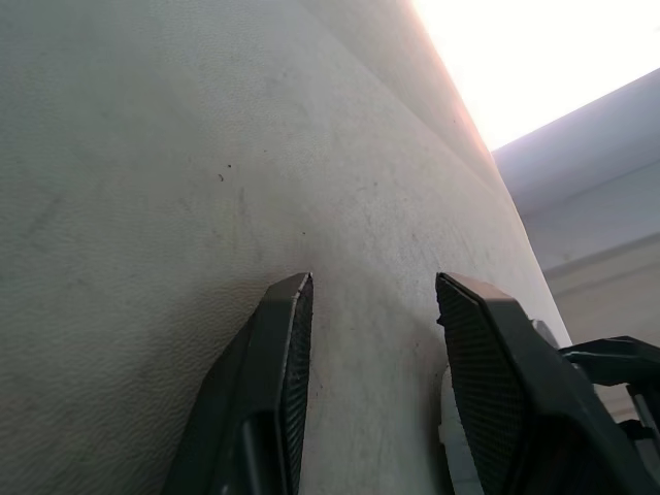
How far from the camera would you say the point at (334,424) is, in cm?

9.7 centimeters

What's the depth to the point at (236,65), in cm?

13.6 centimeters

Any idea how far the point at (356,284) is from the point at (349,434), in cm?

5.2 centimeters

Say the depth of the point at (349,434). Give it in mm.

99 millimeters

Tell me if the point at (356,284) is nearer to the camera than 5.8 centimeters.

Nope

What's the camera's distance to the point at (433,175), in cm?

27.7 centimeters

